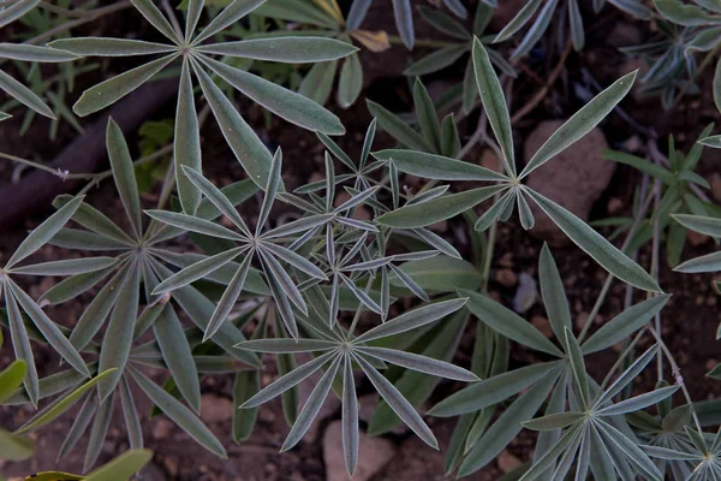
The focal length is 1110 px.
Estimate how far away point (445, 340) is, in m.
0.322
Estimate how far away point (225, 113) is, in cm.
27.4
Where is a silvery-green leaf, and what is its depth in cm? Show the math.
Pixel: (284, 49)
Opposite edges: (197, 48), (357, 49)
Apparent size = sqrt((357 - 197)**2 + (49 - 48)**2) = 160 px
True size ~ 3.9 cm
Distance from the camera = focal length * true size / apparent size = 1110 * 3.9 / 160 = 27.1 cm
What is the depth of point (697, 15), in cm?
29.4
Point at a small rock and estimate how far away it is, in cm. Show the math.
Pixel: (567, 178)
Opposite edges: (550, 244), (591, 130)
Apparent size = sqrt((591 - 550)**2 + (244 - 130)**2) = 121 px
True size ~ 4.2 cm
Distance from the camera = focal length * true size / apparent size = 1110 * 4.2 / 121 = 38.5 cm
